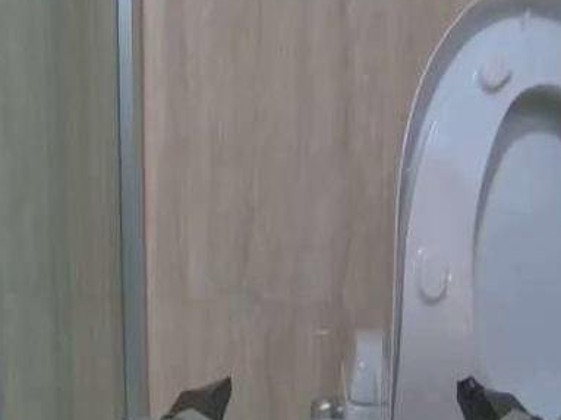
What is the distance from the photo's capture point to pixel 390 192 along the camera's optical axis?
86.7 centimetres

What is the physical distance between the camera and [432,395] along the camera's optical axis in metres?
0.529

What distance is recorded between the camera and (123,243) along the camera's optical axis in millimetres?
883

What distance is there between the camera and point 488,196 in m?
0.587

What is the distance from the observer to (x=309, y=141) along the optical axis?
0.872 meters

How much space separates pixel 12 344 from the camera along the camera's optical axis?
0.564 meters

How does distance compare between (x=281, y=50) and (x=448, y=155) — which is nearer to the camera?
(x=448, y=155)

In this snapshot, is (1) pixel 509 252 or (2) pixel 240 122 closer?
(1) pixel 509 252

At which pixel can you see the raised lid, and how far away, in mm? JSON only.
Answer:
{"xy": [557, 253], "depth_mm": 576}

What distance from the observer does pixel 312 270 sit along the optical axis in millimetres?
885

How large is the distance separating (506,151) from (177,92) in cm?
56.5

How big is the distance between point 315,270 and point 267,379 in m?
0.182

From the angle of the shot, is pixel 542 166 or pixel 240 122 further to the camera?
pixel 240 122

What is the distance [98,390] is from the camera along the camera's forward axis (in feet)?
2.772

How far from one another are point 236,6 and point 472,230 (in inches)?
20.78

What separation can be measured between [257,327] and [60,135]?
404mm

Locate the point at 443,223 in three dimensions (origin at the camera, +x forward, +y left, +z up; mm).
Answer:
(542, -189, -12)

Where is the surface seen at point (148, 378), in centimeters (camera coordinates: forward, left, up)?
(91.6, 25.0, -24.1)
